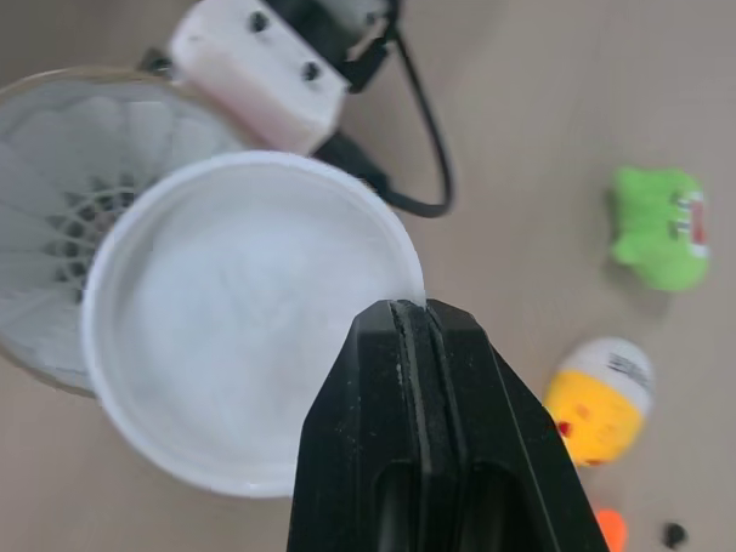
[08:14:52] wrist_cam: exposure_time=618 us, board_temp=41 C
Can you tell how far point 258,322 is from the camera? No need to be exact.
Approximately 4 inches

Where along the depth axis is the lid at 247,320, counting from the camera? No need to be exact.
Approximately 4 inches

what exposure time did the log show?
the exposure time was 618 us.

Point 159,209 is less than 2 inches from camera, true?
Nope

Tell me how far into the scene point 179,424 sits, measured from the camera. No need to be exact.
Approximately 4 inches

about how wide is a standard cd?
about 12 cm across

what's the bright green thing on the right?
it looks like a small toy with a face on it.

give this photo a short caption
robot gripper at work near little toys

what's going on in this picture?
a black gripper is by a round white lid or dish that overlaps a pale basket-like container, with a few small colourful toys off to the right.

